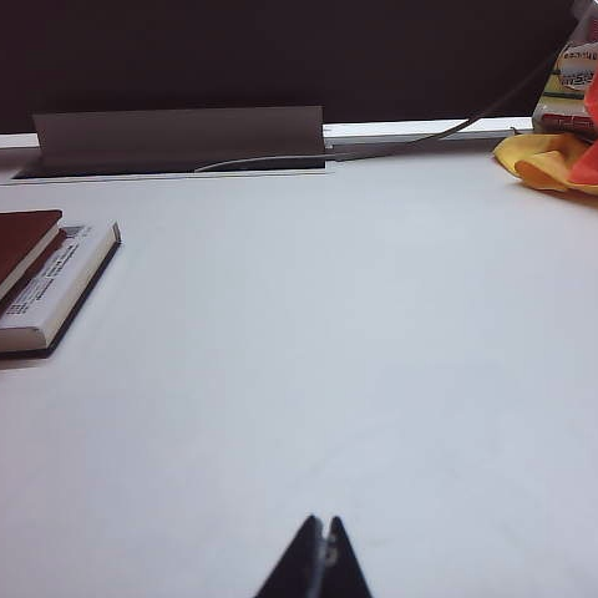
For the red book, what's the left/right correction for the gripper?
258 millimeters to the left
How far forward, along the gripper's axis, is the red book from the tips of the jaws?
301 millimeters
